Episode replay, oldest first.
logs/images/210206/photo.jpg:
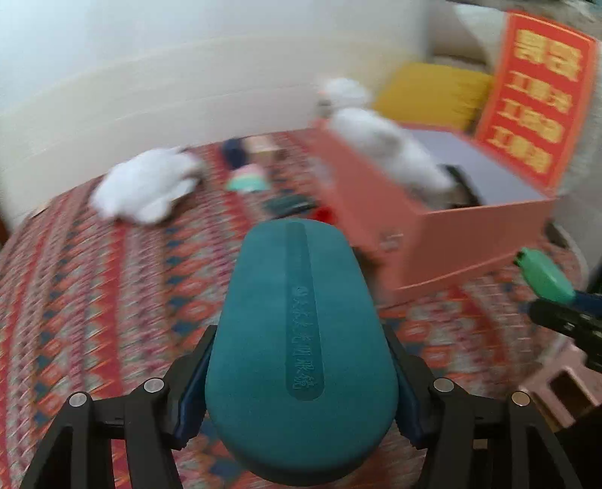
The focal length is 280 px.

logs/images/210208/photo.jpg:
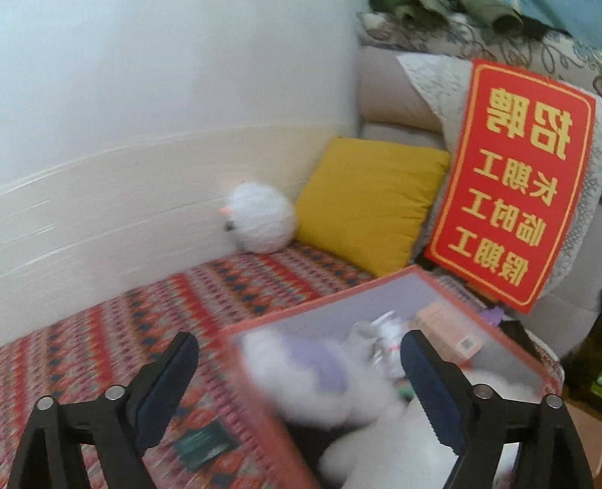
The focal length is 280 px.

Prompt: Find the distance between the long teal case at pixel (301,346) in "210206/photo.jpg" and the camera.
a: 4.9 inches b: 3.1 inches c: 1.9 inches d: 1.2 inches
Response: b

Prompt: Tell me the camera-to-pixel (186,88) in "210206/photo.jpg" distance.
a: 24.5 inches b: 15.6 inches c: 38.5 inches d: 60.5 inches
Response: a

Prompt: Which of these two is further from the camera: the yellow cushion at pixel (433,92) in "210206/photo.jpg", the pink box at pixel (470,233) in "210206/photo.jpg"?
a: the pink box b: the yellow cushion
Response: b

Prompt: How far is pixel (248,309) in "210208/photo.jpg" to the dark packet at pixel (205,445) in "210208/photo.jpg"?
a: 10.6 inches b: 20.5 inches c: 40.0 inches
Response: a

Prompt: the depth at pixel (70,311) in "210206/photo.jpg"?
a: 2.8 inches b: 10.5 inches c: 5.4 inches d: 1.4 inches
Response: b

